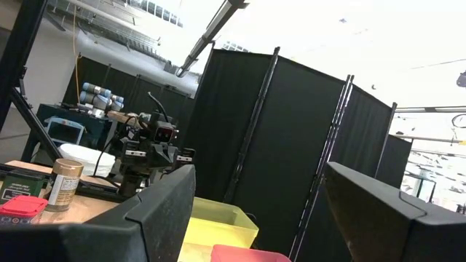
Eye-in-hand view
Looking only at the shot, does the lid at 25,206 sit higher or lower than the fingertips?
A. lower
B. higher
A.
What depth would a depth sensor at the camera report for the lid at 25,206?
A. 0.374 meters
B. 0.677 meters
A.
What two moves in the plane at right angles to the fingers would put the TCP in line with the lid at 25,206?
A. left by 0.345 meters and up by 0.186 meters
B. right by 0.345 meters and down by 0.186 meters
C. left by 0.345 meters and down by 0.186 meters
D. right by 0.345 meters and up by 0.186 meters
C.
